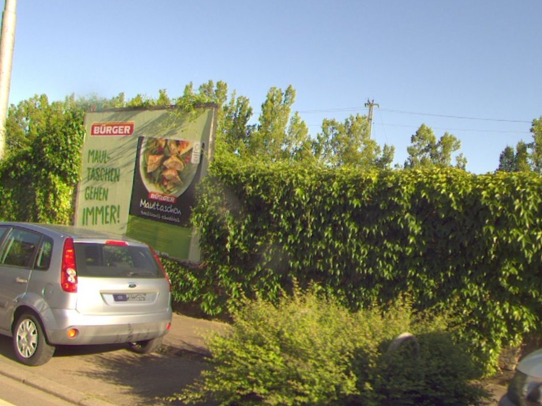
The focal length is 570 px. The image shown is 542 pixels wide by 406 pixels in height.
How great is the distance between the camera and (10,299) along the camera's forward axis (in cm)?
651

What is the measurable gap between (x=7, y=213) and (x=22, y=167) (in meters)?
1.20

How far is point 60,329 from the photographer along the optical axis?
6034 mm

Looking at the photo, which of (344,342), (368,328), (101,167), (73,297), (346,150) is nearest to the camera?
(344,342)

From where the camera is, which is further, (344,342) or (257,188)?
(257,188)

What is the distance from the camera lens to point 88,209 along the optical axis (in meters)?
12.0

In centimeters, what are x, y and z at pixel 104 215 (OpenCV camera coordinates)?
(-322, 27, 1169)

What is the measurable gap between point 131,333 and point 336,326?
2.40 meters

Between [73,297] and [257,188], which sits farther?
[257,188]

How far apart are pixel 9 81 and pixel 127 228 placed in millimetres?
4954

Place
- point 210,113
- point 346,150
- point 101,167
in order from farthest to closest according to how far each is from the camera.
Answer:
point 346,150 → point 101,167 → point 210,113

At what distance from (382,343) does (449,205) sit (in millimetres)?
3188

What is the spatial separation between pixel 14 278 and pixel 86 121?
6.31 meters

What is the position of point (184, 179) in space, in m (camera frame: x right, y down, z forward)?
(-1.50, -0.39, 10.40)

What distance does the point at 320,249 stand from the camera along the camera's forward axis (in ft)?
26.7

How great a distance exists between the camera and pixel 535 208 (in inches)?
253

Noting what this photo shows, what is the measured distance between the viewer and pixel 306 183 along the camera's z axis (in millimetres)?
8501

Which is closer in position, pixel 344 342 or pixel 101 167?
pixel 344 342

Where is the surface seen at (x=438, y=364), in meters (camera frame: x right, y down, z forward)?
(1.37, 1.27, 4.45)

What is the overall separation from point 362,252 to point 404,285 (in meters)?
0.75

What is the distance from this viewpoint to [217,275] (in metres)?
9.50

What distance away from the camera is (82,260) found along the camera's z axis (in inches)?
244

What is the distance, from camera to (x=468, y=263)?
6.92 meters
